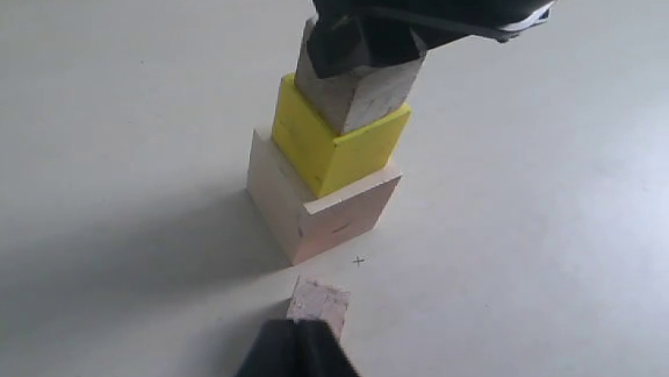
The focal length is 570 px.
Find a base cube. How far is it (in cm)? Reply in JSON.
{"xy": [309, 225], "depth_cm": 39.0}
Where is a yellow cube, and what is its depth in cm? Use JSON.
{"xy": [329, 159], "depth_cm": 34.8}
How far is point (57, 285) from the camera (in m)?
0.409
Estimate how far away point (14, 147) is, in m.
0.463
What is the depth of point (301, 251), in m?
0.425
